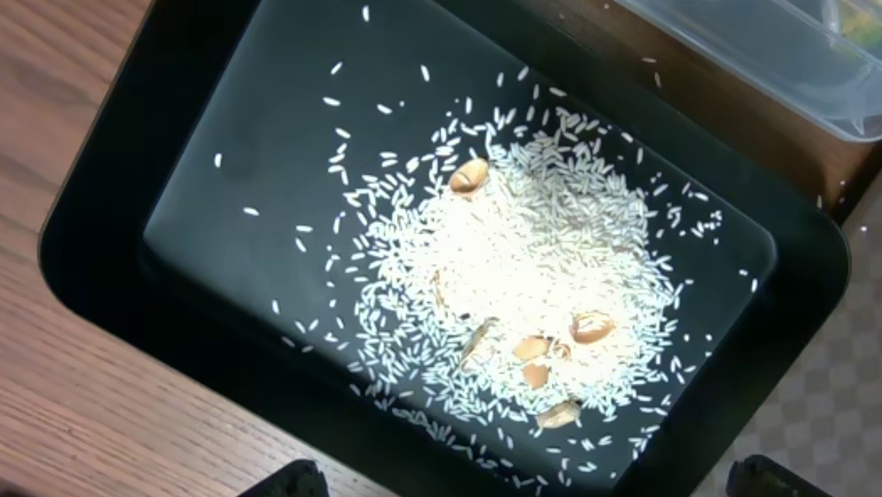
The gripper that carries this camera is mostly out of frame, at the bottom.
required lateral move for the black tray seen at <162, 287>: left
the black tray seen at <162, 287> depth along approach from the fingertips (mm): 149
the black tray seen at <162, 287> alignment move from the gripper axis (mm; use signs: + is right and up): -162, -32
